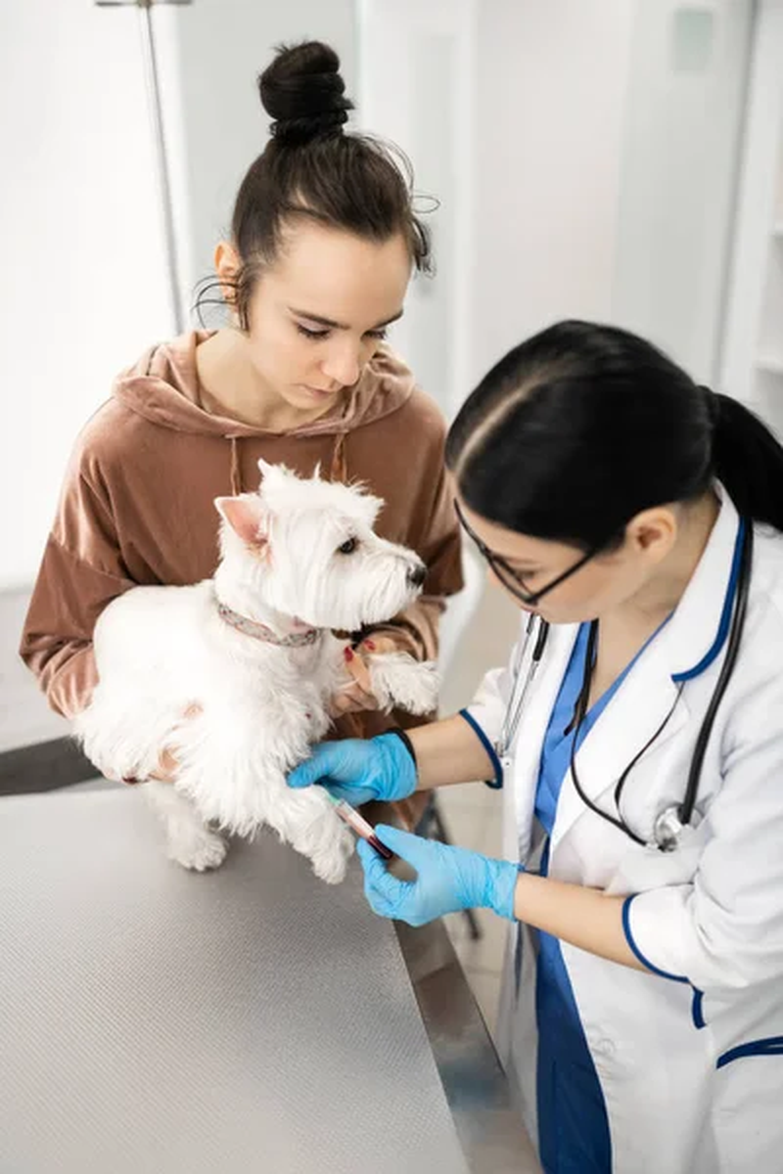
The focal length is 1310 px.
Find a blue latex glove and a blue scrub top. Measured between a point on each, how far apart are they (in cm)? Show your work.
Blue latex glove: at (435, 879), depth ≈ 135.1 cm
Blue scrub top: at (554, 993), depth ≈ 140.7 cm
Difference in the image plane ≈ 18.7 cm
Depth difference = 140.7 - 135.1 = 5.6 cm
Total distance = √(difference in the image plane² + depth difference²) = √(18.7² + 5.6²) = 19.5 cm
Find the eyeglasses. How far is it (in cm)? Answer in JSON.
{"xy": [511, 574], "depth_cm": 117.2}
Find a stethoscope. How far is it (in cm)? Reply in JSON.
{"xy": [672, 814], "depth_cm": 120.6}
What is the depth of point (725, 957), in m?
1.170
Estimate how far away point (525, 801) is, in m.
1.392
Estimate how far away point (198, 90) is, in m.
1.939
